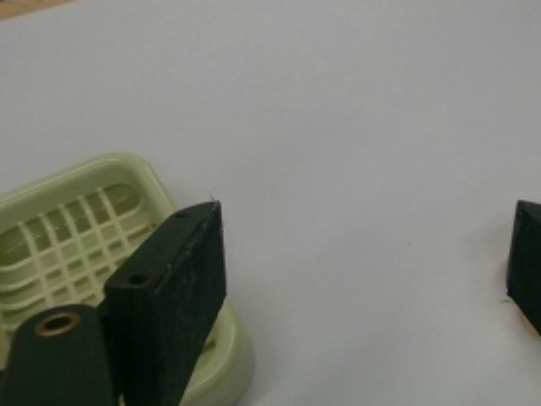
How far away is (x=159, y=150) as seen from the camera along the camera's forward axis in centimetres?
25.2

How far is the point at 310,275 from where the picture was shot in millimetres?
199

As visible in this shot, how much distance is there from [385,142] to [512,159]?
0.244 feet

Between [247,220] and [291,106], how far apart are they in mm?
87

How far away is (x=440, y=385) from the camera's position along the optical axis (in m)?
0.165

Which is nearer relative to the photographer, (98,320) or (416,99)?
(98,320)

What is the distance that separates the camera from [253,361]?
173mm

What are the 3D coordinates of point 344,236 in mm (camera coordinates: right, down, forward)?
(37, 17, 210)

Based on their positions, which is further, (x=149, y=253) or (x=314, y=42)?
(x=314, y=42)

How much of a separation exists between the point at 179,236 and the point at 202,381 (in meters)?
0.080

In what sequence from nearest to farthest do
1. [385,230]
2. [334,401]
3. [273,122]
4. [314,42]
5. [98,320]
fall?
[98,320] → [334,401] → [385,230] → [273,122] → [314,42]

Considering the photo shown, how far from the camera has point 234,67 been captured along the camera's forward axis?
0.293 m

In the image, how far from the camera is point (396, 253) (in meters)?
0.202

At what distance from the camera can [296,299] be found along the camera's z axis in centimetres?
19.3

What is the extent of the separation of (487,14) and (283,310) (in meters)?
0.287

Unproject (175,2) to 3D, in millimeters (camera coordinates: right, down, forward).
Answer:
(-73, -157, 344)

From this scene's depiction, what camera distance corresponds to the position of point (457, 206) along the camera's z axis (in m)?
0.215

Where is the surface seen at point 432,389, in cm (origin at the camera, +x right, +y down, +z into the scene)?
(6.5, 7.5, 16.5)

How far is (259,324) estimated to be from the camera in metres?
0.187

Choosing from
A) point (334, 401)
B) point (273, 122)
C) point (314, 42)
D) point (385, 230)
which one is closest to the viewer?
point (334, 401)

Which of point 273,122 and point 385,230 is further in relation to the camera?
point 273,122

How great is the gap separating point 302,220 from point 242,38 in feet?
0.537

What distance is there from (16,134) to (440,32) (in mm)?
291
